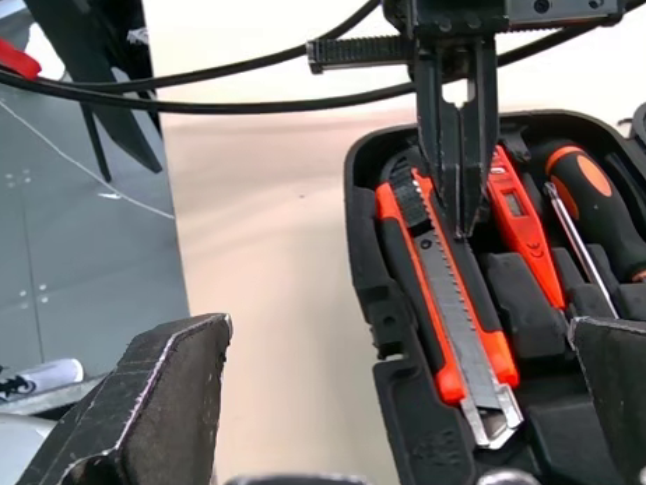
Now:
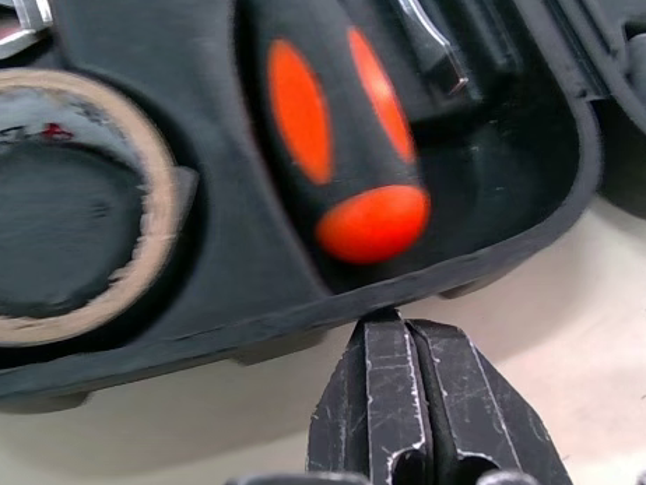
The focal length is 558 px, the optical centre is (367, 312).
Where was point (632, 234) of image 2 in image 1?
out of view
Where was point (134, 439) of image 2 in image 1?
out of view
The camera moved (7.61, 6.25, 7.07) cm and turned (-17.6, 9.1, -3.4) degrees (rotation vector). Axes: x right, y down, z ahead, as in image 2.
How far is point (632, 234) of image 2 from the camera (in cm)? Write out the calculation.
In image 1: out of view, so can't triangulate
Estimated depth ≈ 14.1 cm
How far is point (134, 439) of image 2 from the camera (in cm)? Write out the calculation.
In image 1: out of view, so can't triangulate
Estimated depth ≈ 10.6 cm
